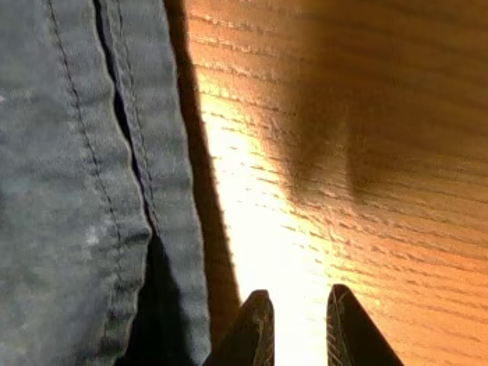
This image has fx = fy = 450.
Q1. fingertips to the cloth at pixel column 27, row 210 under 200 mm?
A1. Yep.

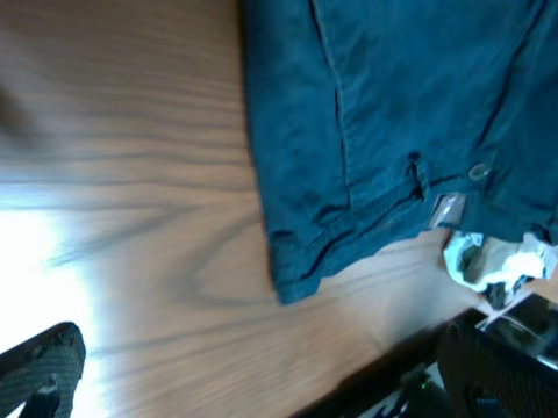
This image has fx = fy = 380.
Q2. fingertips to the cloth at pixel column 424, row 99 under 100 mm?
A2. Nope.

